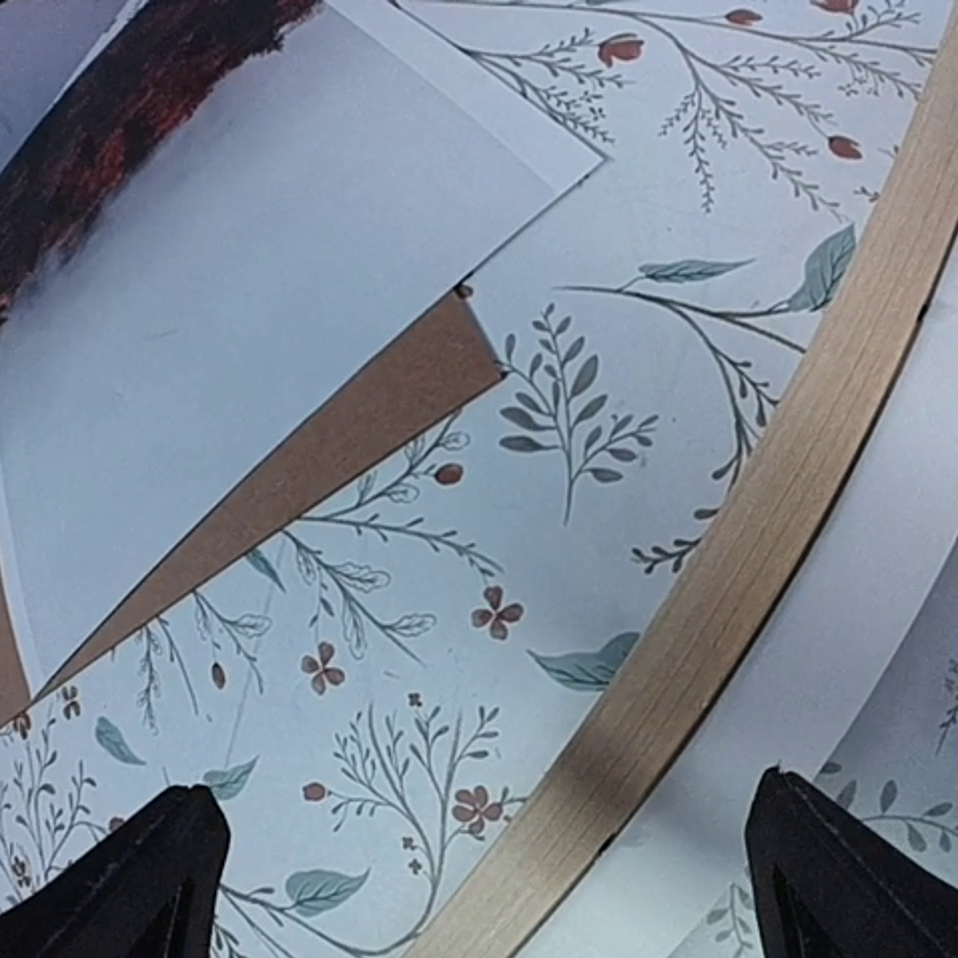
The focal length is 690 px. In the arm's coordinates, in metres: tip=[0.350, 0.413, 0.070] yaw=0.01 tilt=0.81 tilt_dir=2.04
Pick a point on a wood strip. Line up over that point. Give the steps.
Wood strip: at (720, 602)
Going straight down, the gripper lands at: (557, 786)
Offset right in the image ≈ 0.033 m
Offset up in the image ≈ 0.035 m
Image right, in the arm's axes = (cos(yaw), sin(yaw)) = (cos(0.01), sin(0.01)) = (1.000, 0.010)
Image up, in the arm's axes = (-sin(yaw), cos(yaw)) = (-0.010, 1.000)
Move = offset right × image right + offset up × image up = 0.033 × (1.000, 0.010) + 0.035 × (-0.010, 1.000) = (0.033, 0.035) m
New position = tip + move = (0.350, 0.413) + (0.033, 0.035) = (0.383, 0.448) m
Length of the move = √(0.033² + 0.035²) = 0.048 m
Lined up before moving (within 0.02 m)? 0.048 ≥ 0.02, so no
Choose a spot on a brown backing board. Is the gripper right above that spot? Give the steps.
Brown backing board: at (439, 361)
Going straight down, the gripper lands at: (557, 786)
Offset right in the image ≈ -0.037 m
Offset up in the image ≈ 0.106 m
Image right, in the arm's axes = (cos(yaw), sin(yaw)) = (cos(0.01), sin(0.01)) = (1.000, 0.010)
Image up, in the arm's axes = (-sin(yaw), cos(yaw)) = (-0.010, 1.000)
Move = offset right × image right + offset up × image up = -0.037 × (1.000, 0.010) + 0.106 × (-0.010, 1.000) = (-0.038, 0.106) m
New position = tip + move = (0.350, 0.413) + (-0.038, 0.106) = (0.312, 0.519) m
Length of the move = √((-0.038)² + 0.106²) = 0.113 m
Lined up (within 0.02 m)? 0.113 ≥ 0.02, so no
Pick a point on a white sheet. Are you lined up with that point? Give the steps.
White sheet: at (355, 169)
Going straight down, the gripper lands at: (557, 786)
Offset right in the image ≈ -0.068 m
Offset up in the image ≈ 0.189 m
Image right, in the arm's axes = (cos(yaw), sin(yaw)) = (cos(0.01), sin(0.01)) = (1.000, 0.010)
Image up, in the arm's axes = (-sin(yaw), cos(yaw)) = (-0.010, 1.000)
Move = offset right × image right + offset up × image up = -0.068 × (1.000, 0.010) + 0.189 × (-0.010, 1.000) = (-0.070, 0.188) m
New position = tip + move = (0.350, 0.413) + (-0.070, 0.188) = (0.280, 0.601) m
Length of the move = √((-0.070)² + 0.188²) = 0.201 m
Lined up (within 0.02 m)? 0.201 ≥ 0.02, so no
